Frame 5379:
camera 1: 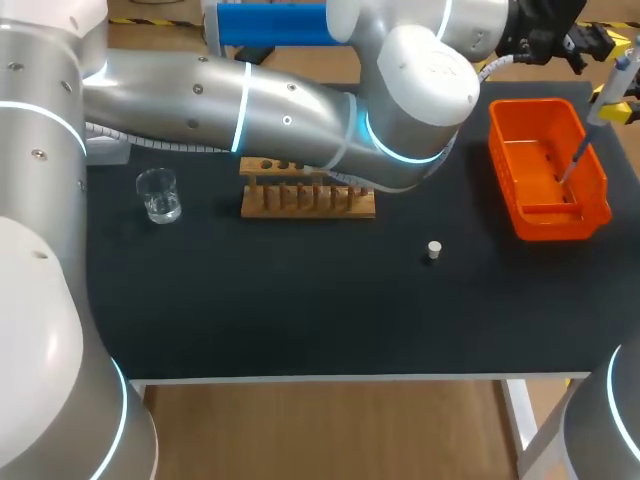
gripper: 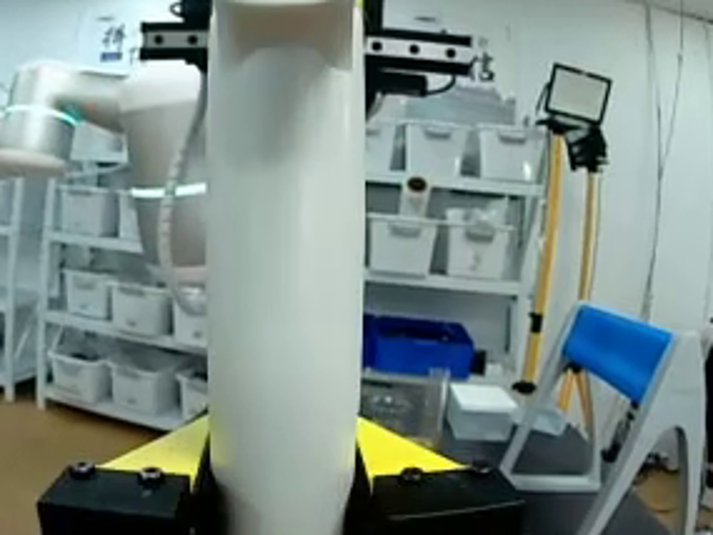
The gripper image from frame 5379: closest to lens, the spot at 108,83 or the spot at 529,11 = the spot at 108,83
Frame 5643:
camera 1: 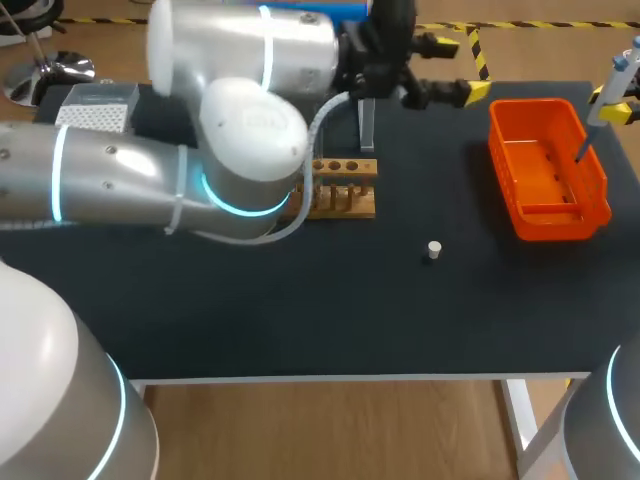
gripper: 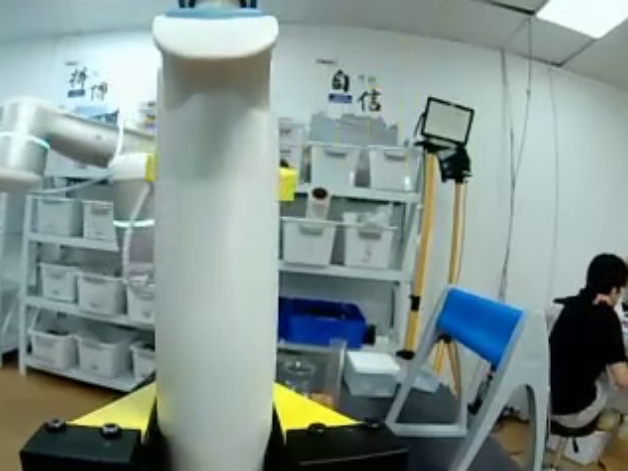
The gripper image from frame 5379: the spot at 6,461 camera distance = 1.75 metres
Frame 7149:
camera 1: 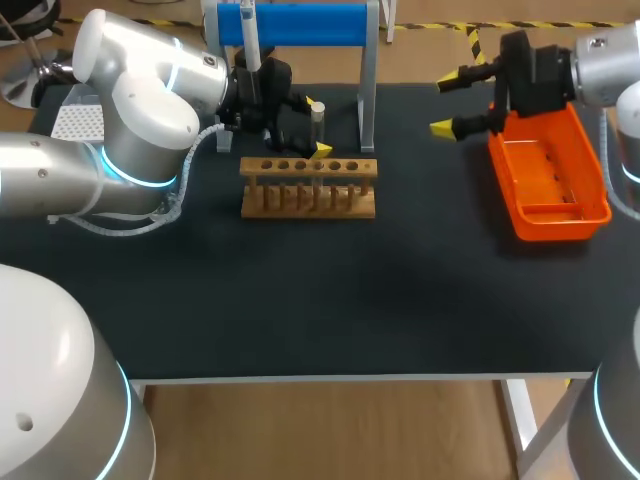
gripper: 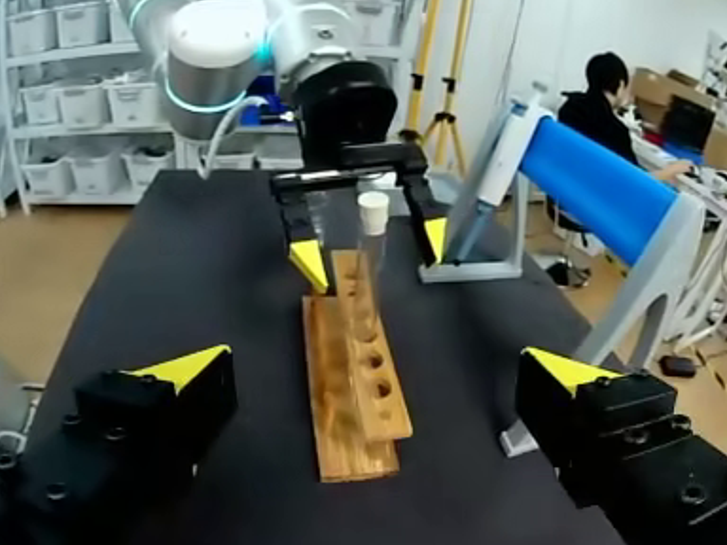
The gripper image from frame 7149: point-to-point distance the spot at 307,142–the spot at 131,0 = 0.44 metres
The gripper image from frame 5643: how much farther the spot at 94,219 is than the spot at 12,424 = 0.69 metres
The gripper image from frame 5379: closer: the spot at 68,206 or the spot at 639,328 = the spot at 639,328
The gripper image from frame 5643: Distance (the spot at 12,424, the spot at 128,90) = 2.38 metres
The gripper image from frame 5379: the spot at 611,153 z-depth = 2.64 metres
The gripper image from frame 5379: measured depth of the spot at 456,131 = 2.20 metres
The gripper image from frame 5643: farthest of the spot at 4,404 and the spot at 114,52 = the spot at 114,52
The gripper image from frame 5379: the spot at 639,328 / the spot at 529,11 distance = 2.74 metres
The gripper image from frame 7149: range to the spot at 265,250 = 0.59 metres
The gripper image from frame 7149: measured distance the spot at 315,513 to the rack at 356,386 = 0.12 metres
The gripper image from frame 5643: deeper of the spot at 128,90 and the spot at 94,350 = the spot at 128,90
